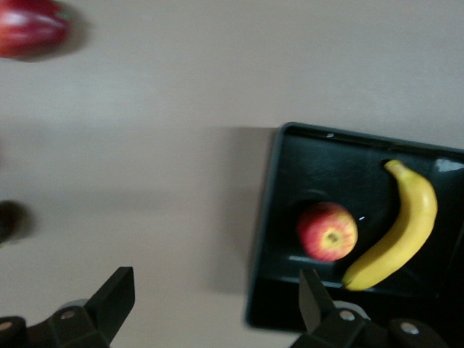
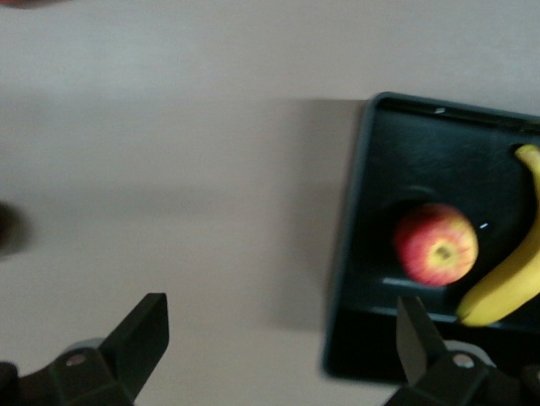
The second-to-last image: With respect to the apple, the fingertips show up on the left side of the frame.
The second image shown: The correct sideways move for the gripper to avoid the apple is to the left.
